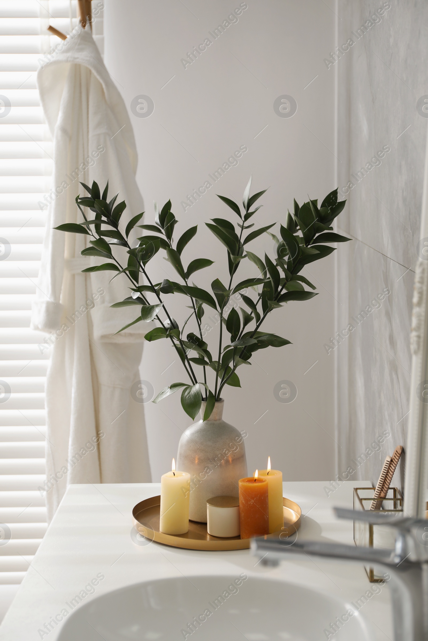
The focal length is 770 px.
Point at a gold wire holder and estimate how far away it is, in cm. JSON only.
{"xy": [375, 531], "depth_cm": 121.1}
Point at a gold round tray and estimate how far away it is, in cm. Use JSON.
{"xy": [199, 529], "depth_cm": 137.9}
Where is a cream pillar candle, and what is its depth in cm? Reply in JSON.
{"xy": [174, 502], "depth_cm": 134.9}
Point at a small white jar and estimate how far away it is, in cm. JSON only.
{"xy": [223, 516], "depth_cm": 133.9}
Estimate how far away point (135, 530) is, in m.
1.391
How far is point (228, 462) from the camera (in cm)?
139.1
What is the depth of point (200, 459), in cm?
138.8
